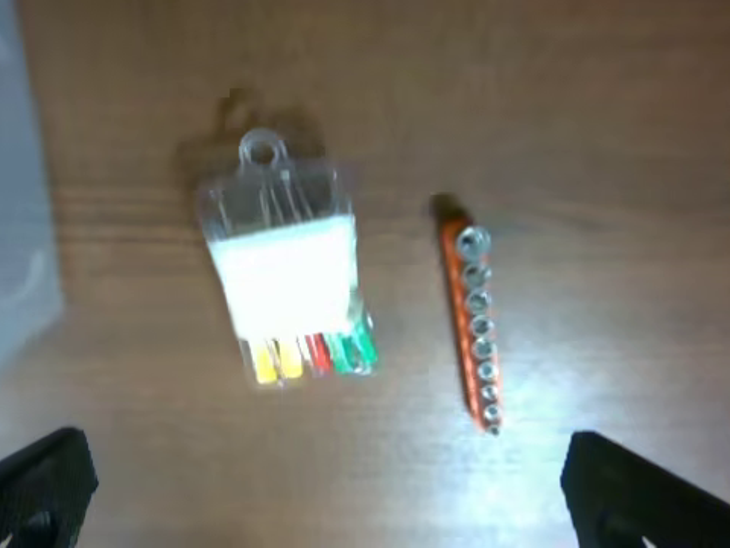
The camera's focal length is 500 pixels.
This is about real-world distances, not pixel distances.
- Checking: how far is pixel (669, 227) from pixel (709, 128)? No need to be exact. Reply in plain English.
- About 0.05 m apart.
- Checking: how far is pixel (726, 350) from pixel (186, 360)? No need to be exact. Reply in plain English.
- About 0.30 m apart.
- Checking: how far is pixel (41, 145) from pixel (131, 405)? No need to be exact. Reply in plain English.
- About 0.15 m apart.
